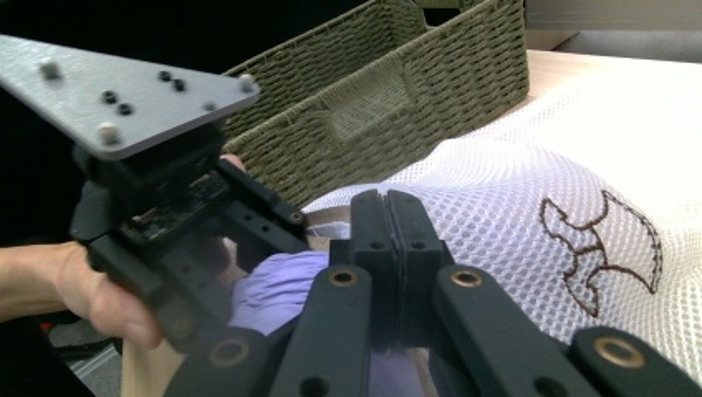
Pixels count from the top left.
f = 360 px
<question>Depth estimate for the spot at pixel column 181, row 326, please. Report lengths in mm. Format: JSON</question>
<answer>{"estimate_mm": 134}</answer>
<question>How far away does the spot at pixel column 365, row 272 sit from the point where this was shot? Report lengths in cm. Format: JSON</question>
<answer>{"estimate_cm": 7.3}</answer>
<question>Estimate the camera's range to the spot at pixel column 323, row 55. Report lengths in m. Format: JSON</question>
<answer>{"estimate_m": 0.542}</answer>
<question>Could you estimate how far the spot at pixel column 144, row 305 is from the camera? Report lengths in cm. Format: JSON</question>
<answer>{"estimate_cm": 14.3}</answer>
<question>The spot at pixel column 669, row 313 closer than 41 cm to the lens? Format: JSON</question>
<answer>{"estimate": true}</answer>
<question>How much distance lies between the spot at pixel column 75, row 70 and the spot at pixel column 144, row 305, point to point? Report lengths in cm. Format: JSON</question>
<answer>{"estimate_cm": 8.9}</answer>
